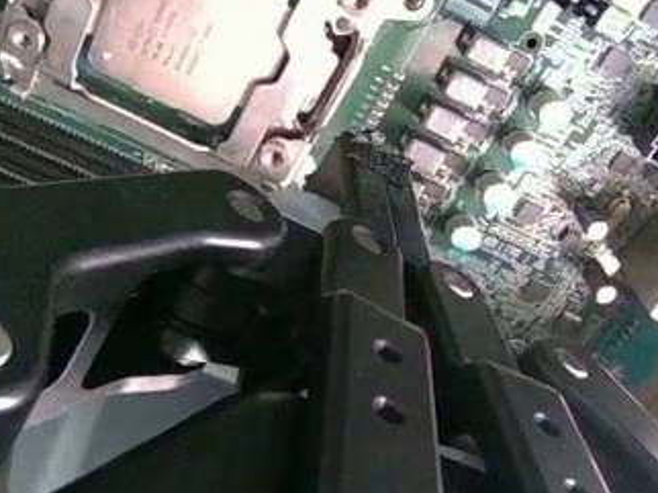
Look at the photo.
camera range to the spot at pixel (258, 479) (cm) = 7.7
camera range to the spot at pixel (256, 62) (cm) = 19.8
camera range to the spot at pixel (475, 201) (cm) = 22.6
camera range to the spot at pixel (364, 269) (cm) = 11.4
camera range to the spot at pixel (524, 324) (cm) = 24.8
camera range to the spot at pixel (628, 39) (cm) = 20.5
